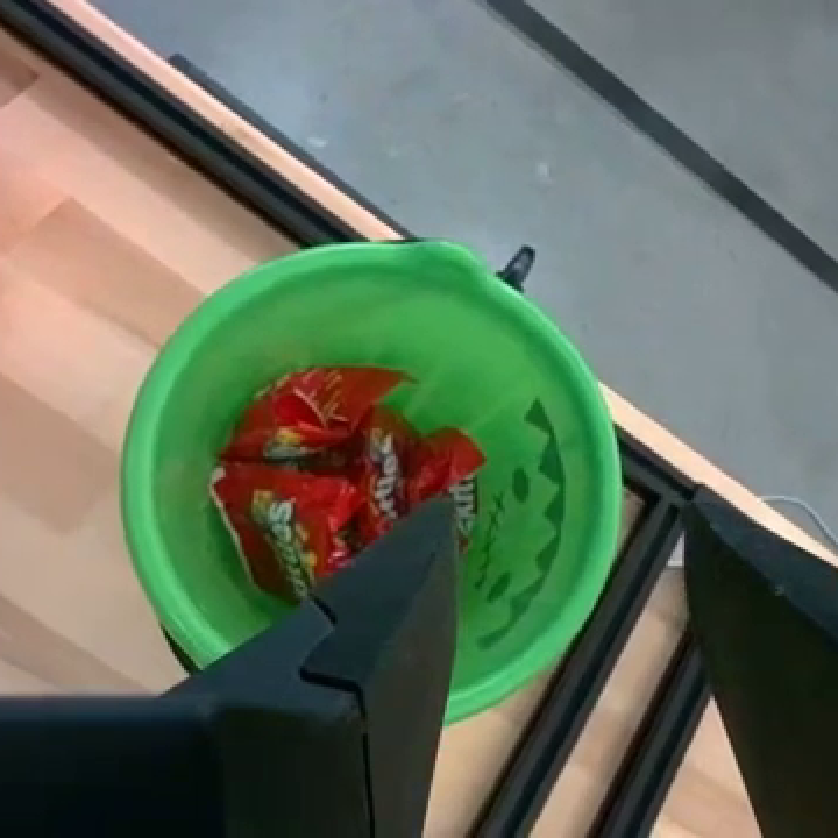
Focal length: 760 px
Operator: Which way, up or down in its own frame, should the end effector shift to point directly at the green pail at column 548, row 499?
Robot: down
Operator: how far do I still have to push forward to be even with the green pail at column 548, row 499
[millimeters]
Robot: 188
